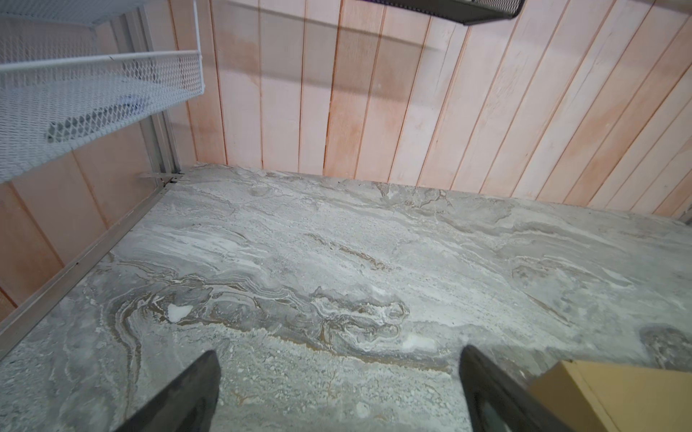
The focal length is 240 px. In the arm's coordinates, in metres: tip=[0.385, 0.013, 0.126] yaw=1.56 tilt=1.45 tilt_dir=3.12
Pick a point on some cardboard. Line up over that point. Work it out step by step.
Cardboard: at (602, 396)
Where the gripper would land: below the image
Error right in the image ≈ 0.197 m
Error up in the image ≈ 0.026 m
Image right, in the arm's axes = (cos(yaw), sin(yaw)) = (cos(1.56), sin(1.56)) = (0.011, 1.000)
Image up, in the arm's axes = (-sin(yaw), cos(yaw)) = (-1.000, 0.011)
Move = error right × image right + error up × image up = 0.197 × (0.011, 1.000) + 0.026 × (-1.000, 0.011) = (-0.024, 0.197) m
Target = tip + move = (0.385, 0.013) + (-0.024, 0.197) = (0.361, 0.210) m
Length of the move = √((-0.024)² + 0.197²) = 0.198 m
Lined up before the move (within 0.02 m)? 0.198 ≥ 0.02, so no
